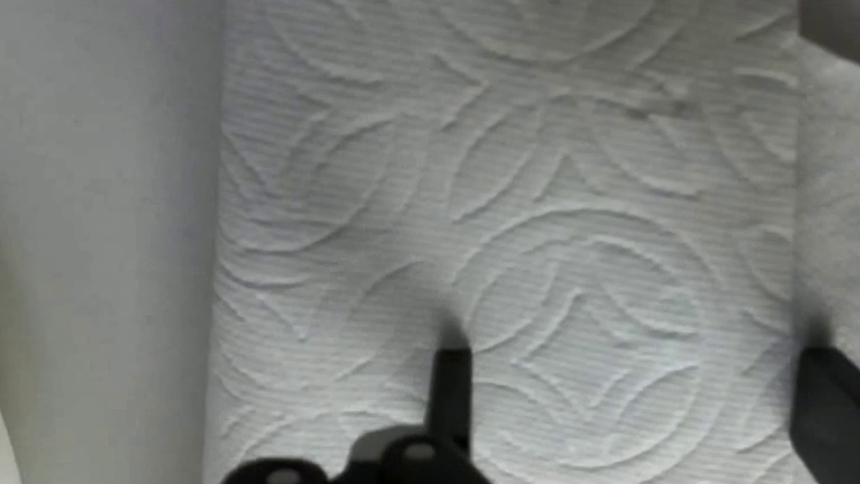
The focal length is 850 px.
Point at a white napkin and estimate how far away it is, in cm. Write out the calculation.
Position in the image: (510, 120)
Opposite edges: (221, 219), (791, 225)
Apparent span = sqrt((791 - 221)**2 + (225 - 219)**2) = 570 px
Actual span ~ 10.9 cm
Distance = focal length * actual span / apparent span = 850 * 10.9 / 570 = 16.3 cm
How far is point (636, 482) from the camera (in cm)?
17.0
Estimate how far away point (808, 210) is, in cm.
15.7
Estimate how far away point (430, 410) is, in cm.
14.2
